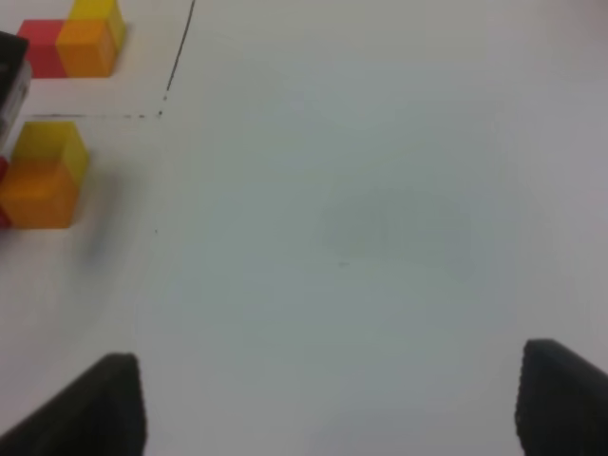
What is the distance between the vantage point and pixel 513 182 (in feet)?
1.551

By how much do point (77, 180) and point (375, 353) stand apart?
281 millimetres

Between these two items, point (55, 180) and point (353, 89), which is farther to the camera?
point (353, 89)

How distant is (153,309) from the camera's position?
0.409 metres

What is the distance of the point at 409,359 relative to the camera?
377mm

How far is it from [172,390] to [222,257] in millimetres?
108

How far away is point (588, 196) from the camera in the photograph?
46.0 cm

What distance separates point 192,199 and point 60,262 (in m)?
0.112

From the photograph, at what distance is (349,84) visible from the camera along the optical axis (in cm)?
56.3

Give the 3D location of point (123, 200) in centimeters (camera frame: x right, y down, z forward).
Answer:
(-14.7, -2.6, 47.5)

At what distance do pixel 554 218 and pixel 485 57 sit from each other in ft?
0.701

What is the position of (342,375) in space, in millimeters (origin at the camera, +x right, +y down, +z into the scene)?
(26, 93, 372)

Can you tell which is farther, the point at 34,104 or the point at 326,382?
the point at 34,104

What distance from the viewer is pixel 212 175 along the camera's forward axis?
1.609 feet

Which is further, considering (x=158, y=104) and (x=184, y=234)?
(x=158, y=104)

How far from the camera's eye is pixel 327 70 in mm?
577

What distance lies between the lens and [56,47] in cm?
52.8
